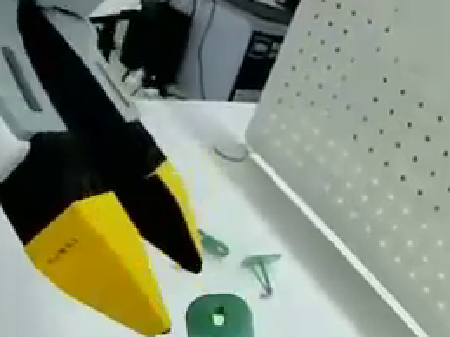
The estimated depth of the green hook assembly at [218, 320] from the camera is 13.1 centimeters.
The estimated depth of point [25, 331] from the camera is 22.7 centimeters.
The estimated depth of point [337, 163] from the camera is 43.7 centimeters.
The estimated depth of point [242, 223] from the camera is 42.2 centimeters.
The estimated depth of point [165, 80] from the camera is 264.1 centimeters.
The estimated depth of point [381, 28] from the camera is 36.7 centimeters.
